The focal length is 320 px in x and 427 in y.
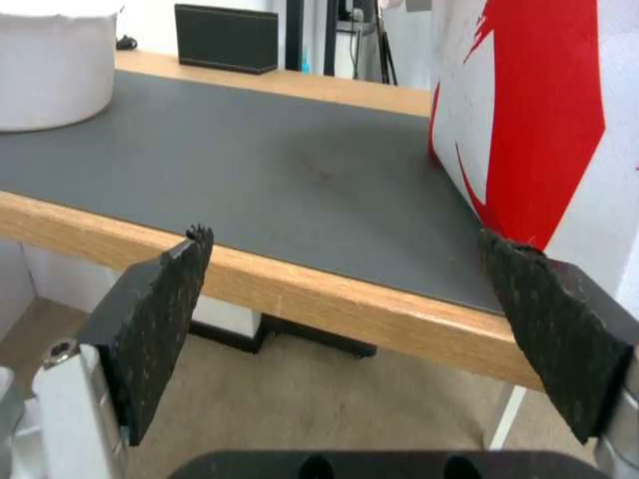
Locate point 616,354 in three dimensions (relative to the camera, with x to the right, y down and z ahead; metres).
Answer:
(0.066, 0.019, 0.072)

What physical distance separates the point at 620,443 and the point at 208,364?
47.07 inches

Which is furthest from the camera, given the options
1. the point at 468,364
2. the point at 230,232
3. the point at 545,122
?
the point at 230,232

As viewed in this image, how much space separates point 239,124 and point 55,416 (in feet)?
1.332

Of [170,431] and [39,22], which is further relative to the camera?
[170,431]

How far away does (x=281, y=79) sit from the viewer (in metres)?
0.699

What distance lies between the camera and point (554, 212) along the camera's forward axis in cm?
15.6

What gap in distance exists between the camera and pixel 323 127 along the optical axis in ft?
1.482

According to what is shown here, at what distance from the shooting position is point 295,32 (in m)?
0.920

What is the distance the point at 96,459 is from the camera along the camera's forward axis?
58 mm

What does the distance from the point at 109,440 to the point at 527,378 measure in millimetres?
221

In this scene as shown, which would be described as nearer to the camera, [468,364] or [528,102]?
[528,102]

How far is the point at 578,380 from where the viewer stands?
0.081 metres

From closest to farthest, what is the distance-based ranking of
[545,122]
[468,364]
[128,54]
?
1. [545,122]
2. [468,364]
3. [128,54]

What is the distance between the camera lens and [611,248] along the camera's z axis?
0.444ft

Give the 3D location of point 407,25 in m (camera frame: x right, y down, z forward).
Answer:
(0.724, -1.345, 2.700)

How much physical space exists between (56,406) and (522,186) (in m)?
0.198

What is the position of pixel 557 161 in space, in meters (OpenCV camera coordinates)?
(0.111, -0.027, 0.150)

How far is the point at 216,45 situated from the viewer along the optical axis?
2.357 feet

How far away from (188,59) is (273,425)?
0.796 m

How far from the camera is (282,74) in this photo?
2.499ft

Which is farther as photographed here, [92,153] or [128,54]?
[128,54]

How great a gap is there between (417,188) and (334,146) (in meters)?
0.120
